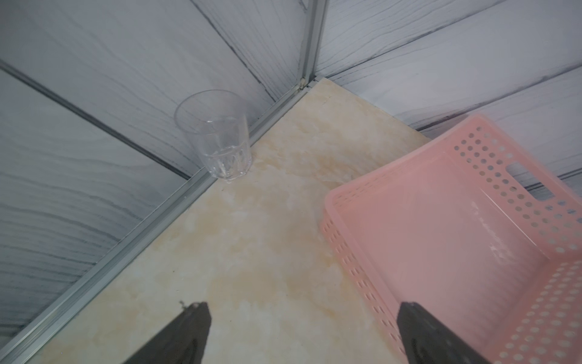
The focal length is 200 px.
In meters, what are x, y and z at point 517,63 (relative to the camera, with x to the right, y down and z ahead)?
(0.333, -0.171, 0.302)

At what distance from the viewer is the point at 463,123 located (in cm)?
32.2

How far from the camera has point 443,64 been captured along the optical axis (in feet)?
1.13

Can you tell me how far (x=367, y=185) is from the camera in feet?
0.92

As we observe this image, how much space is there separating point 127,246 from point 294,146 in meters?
0.27

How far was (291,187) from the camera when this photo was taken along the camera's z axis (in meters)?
0.32

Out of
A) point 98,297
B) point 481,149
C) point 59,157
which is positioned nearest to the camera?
point 59,157

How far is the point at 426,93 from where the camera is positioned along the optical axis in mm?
384

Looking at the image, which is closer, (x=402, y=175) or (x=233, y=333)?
(x=233, y=333)

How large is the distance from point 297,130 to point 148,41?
232 mm

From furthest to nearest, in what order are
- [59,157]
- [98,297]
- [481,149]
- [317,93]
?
[317,93] → [481,149] → [98,297] → [59,157]

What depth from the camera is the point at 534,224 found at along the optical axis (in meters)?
0.31

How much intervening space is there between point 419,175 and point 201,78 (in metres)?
0.38

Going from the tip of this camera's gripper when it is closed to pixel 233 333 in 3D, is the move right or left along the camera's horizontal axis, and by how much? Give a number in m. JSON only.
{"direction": "left", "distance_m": 0.066}

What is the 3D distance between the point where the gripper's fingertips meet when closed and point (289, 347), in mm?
172

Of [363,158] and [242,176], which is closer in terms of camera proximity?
[242,176]

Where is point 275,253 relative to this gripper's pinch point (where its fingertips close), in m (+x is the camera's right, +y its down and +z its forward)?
(-0.024, 0.031, 0.171)

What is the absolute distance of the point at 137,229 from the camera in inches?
10.68

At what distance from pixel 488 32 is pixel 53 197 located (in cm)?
58.5

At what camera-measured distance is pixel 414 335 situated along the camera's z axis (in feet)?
0.26

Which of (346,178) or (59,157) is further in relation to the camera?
(346,178)

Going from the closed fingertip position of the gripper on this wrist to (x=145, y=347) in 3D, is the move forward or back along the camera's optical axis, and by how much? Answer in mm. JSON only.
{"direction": "back", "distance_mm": 31}

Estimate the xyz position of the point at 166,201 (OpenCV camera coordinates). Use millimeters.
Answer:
(-185, 20, 296)

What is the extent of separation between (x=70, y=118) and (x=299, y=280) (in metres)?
0.28

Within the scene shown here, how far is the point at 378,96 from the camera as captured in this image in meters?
0.43

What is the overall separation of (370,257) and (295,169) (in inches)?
6.50

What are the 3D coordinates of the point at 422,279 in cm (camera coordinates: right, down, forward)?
(17.4, 11.8, 27.7)
